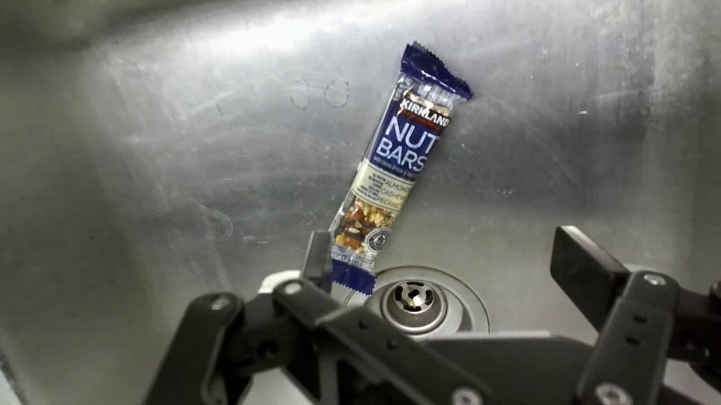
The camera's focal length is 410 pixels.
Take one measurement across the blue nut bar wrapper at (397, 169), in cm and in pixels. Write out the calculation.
Actual span ≈ 15.9 cm
Edge pixels: (348, 287), (442, 63)
Span in pixels = sqrt((442 - 348)^2 + (287 - 63)^2) = 243 px
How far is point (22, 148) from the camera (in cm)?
21.4
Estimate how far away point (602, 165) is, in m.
0.257
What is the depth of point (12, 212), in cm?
20.4
